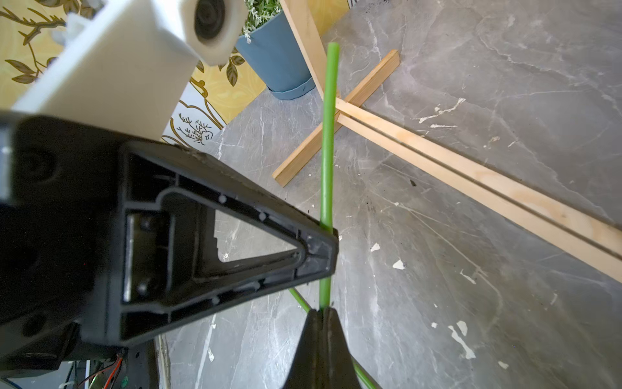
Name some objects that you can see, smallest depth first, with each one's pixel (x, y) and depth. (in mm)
wooden stand: [310, 41]; 252 mm
blue plant pot: [273, 52]; 348 mm

